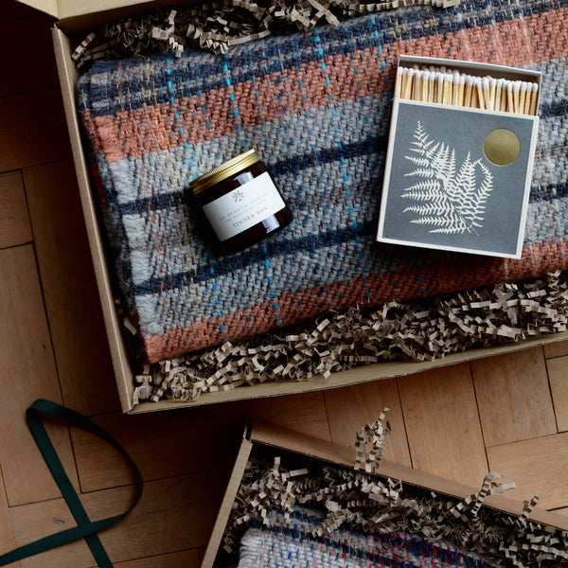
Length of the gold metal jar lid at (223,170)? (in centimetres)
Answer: It's about 5.6 centimeters long.
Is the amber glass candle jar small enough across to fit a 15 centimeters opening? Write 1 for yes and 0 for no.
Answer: 1
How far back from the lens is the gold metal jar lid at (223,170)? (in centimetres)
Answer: It's about 62.2 centimeters away.
